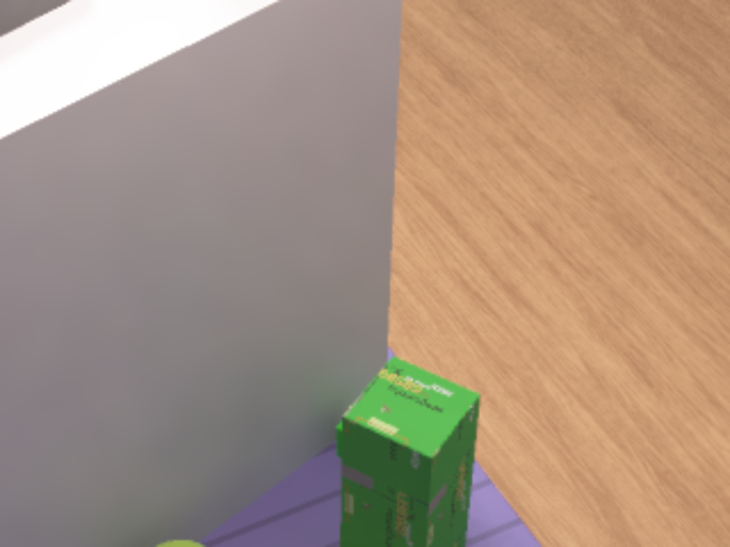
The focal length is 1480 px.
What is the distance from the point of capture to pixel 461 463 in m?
1.070

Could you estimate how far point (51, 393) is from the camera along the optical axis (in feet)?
3.156

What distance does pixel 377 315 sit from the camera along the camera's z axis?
3.995ft

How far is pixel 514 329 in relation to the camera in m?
2.260

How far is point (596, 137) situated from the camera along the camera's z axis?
262.9 centimetres

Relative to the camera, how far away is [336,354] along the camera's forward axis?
1200mm

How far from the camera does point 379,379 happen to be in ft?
3.463
